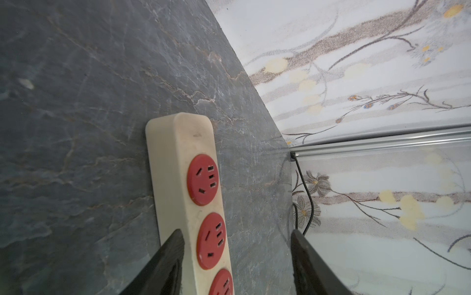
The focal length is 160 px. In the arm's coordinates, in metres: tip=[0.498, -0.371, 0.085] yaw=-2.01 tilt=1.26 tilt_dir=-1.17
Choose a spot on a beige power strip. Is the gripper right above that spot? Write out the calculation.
Beige power strip: at (179, 134)
Where the gripper would land: (191, 234)
Offset right in the picture: about -0.021 m
Offset up in the picture: about 0.059 m
Picture right, in the arm's axes = (cos(yaw), sin(yaw)) = (cos(-2.01), sin(-2.01)) = (-0.425, -0.905)
Picture up, in the arm's axes = (-sin(yaw), cos(yaw)) = (0.905, -0.425)
Move = offset right * picture right + offset up * picture up = -0.021 * (-0.425, -0.905) + 0.059 * (0.905, -0.425) = (0.062, -0.006) m
New position = tip + move = (0.498, -0.371) + (0.062, -0.006) = (0.560, -0.377) m
Length of the move = sqrt(0.062^2 + (-0.006)^2) = 0.062 m
Lined up (within 0.02 m)? 0.062 >= 0.02, so no
